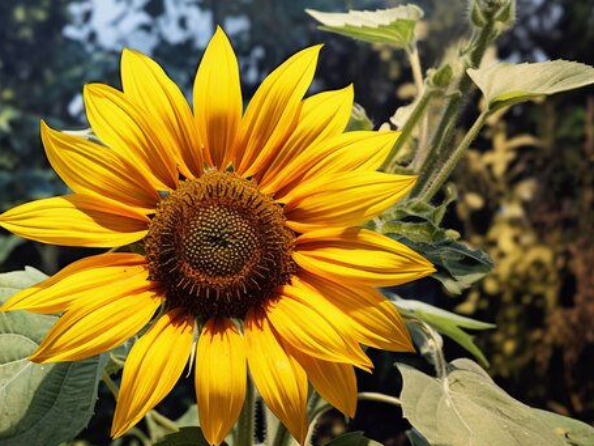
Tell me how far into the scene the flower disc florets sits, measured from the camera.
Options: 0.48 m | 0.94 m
0.48 m
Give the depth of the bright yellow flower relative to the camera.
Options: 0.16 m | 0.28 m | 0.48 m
0.48 m
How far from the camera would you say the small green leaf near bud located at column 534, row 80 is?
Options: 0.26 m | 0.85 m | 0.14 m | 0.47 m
0.47 m
